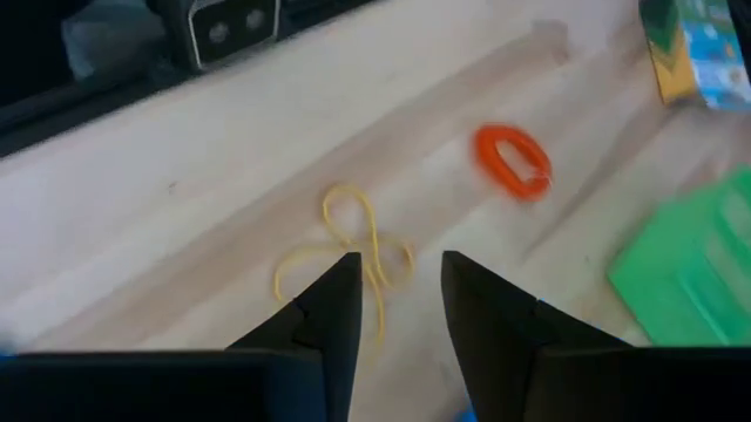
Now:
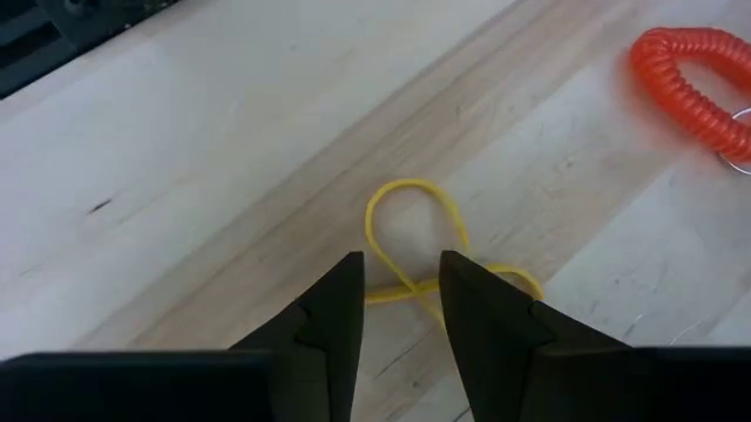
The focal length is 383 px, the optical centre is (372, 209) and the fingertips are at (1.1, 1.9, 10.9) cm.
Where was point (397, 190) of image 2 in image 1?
[340, 194]
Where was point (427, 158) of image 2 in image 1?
[361, 178]
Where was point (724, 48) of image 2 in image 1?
[519, 138]
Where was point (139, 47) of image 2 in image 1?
[199, 92]
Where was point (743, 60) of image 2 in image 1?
[528, 146]
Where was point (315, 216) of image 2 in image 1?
[294, 204]
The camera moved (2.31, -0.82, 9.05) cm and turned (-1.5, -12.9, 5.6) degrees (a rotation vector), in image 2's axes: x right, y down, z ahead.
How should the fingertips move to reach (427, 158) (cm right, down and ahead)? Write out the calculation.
In image 1: (361, 178)
Lens distortion: small
Corrected for the turn = (361, 178) rotated by (1.5, 12.9, -5.6) degrees = (445, 164)
Parallax in x = 445 - 427 = 18 px
Pixels from centre = 445 - 372 = 73 px
Depth = (focal length * move right - pixels from centre * move ahead) / parallax = (383 * 2.31 - 73 * 9.05) / 18 = (884.73 - 660.65) / 18 = 224.08 / 18 = 12.4 cm
Right of the camera = (x - centre x) * depth / focal length = (427 - 372) * 12.4 / 383 = 1.8 cm
Down from the camera = (y - centre y) * depth / focal length = (158 - 209) * 12.4 / 383 = -1.7 cm
From the fingertips = (right, down, depth) - fingertips = (1.8, -1.7, 12.4) - (1.1, 1.9, 10.9) = (0.7, -3.6, 1.5) cm
Between the fingers? no
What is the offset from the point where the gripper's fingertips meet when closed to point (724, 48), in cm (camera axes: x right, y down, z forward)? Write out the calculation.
In image 1: (519, 138)
Lens distortion: small
Corrected for the turn = (519, 138) rotated by (1.5, 12.9, -5.6) degrees = (621, 98)
Parallax in x = 621 - 724 = -103 px
Pixels from centre = 621 - 372 = 249 px
Depth = (focal length * move right - pixels from centre * move ahead) / parallax = (383 * 2.31 - 249 * 9.05) / (-103) = (884.73 - 2253.45) / (-103) = -1368.72 / (-103) = 13.3 cm
Right of the camera ≈ 12.4 cm
Down from the camera ≈ -5.6 cm
From the fingertips = (right, down, depth) - fingertips = (12.4, -5.6, 13.3) - (1.1, 1.9, 10.9) = (11.3, -7.5, 2.4) cm
Between the fingers? no
